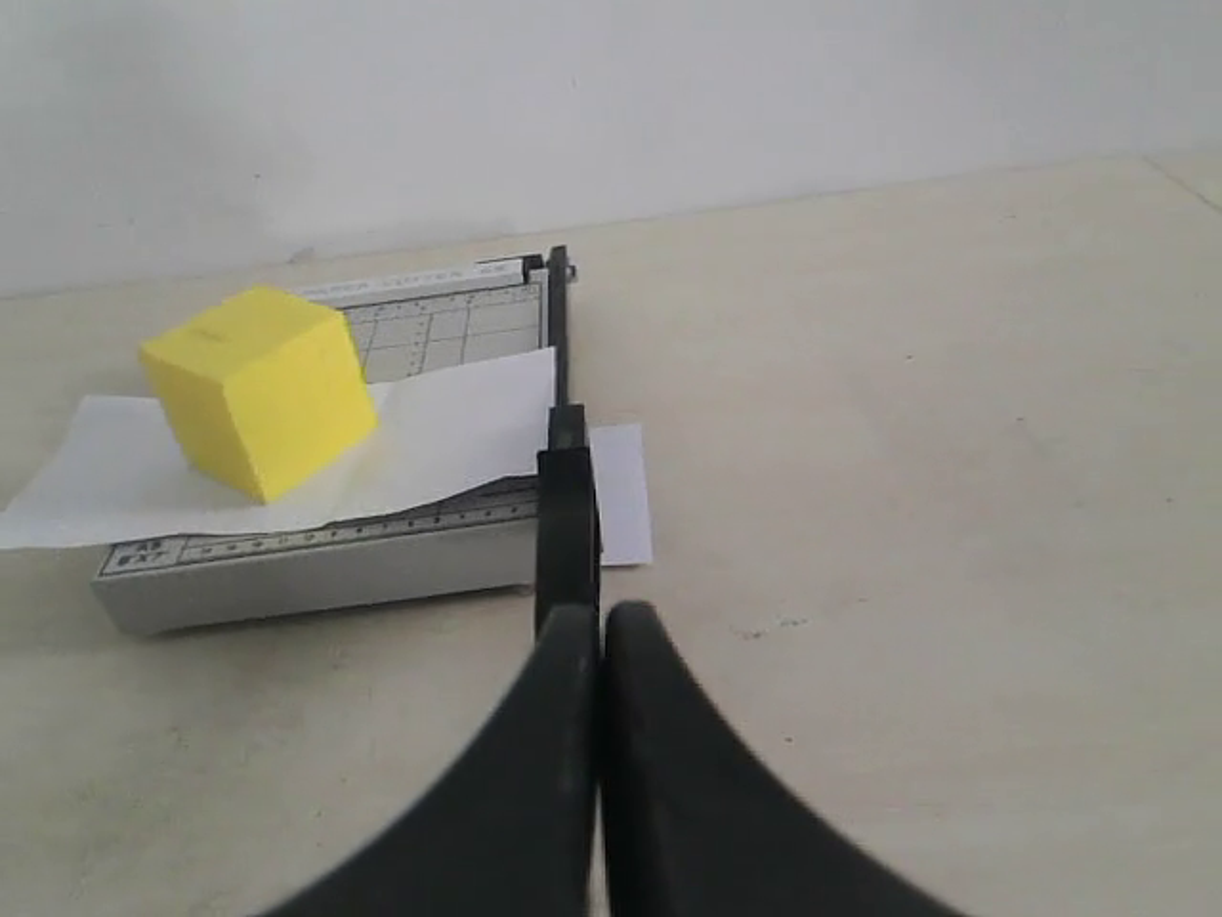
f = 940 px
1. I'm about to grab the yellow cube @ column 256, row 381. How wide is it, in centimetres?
Best guess: 8.7 centimetres.
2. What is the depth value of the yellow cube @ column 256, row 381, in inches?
Depth: 14.8 inches.
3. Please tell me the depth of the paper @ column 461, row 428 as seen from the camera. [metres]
I'd estimate 0.423 metres.
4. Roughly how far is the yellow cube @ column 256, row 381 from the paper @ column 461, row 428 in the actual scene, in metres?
approx 0.089 metres
